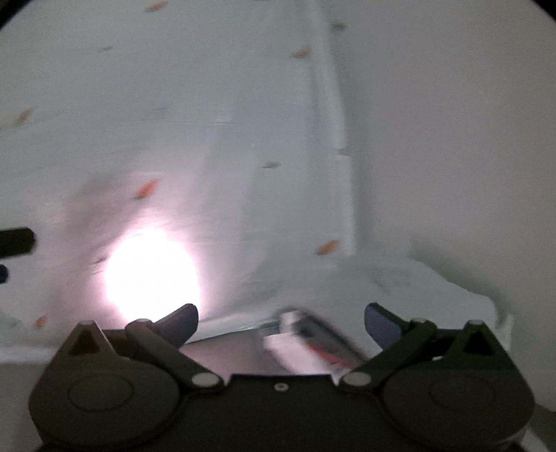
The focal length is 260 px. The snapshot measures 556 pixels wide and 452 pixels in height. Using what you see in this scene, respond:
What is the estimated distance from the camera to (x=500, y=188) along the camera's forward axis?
1.066 feet

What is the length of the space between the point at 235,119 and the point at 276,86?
13.9 centimetres

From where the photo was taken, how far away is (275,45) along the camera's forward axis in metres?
0.532

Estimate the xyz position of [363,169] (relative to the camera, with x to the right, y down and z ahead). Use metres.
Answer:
(0.197, -0.174, 0.603)

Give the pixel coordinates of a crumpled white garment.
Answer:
[417, 288]

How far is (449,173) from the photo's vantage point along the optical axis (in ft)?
1.345

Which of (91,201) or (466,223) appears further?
(91,201)

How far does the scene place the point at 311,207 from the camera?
66.3cm

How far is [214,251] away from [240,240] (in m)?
0.072

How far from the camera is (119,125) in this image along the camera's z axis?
1.521 feet

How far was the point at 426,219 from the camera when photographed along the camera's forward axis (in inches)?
18.93

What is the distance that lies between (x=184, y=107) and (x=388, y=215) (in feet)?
1.764

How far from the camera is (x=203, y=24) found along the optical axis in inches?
18.16

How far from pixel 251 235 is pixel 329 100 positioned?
1.339ft

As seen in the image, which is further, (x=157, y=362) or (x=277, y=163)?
(x=277, y=163)

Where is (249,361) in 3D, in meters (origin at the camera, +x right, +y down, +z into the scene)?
(-0.086, 0.304, 0.597)

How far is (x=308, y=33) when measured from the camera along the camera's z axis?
1.800 feet

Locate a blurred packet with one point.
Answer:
[306,344]

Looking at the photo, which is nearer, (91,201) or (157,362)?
(157,362)
